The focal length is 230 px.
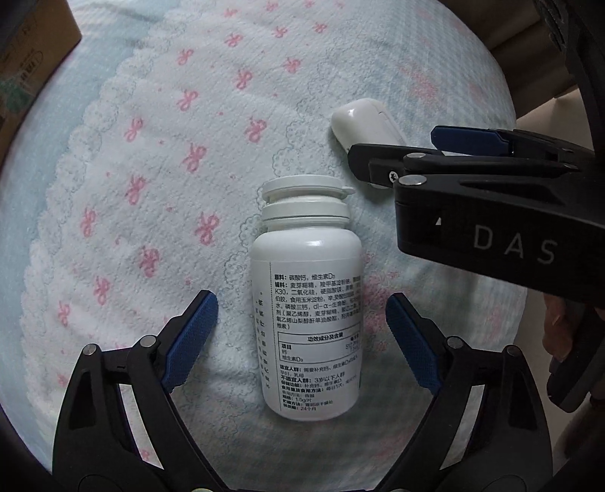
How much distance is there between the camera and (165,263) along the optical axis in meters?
0.132

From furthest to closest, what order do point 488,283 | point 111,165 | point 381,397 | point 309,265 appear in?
point 488,283 > point 381,397 > point 111,165 > point 309,265

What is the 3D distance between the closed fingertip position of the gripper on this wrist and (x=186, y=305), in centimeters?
7.6

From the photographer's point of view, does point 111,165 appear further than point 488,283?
No

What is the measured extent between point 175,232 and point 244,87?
11.9 cm

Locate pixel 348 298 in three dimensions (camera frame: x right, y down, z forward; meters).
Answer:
(0.021, 0.029, 0.104)

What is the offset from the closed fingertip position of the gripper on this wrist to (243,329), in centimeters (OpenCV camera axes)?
(-3.9, 2.7, 1.1)

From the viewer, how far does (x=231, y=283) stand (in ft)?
0.466

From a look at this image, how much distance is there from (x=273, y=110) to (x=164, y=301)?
0.155 metres

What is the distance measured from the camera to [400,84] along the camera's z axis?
19.4 cm

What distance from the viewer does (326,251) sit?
9.9cm

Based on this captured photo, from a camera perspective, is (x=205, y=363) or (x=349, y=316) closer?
(x=349, y=316)

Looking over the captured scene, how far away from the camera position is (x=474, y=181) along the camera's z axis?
0.206 ft

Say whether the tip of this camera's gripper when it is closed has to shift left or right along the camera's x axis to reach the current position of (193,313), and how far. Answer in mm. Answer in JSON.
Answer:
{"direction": "left", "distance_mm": 58}

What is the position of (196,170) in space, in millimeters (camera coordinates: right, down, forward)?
(-71, -43, 140)

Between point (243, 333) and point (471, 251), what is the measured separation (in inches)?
5.40

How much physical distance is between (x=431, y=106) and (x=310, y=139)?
0.535 feet

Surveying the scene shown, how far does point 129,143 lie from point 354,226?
178 millimetres

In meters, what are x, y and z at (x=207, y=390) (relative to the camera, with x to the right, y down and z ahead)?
(-0.069, 0.111, 0.131)

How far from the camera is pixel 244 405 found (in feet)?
0.446

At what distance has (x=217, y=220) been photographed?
5.63 inches

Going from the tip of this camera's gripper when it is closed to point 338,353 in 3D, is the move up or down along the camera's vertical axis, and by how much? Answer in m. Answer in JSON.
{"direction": "down", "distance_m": 0.021}

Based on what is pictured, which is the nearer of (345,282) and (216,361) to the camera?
(345,282)

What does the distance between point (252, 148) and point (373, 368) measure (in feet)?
0.637

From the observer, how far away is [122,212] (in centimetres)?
12.4

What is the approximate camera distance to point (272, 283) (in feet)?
0.336

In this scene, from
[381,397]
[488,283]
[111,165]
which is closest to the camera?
[111,165]
